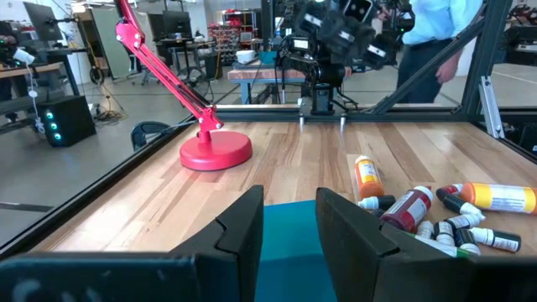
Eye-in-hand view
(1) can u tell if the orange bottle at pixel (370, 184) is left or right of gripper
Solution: Right.
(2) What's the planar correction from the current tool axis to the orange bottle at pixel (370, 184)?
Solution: Right 0.127 metres / down 0.112 metres.
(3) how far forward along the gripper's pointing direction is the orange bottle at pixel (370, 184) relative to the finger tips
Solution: 0.242 metres.
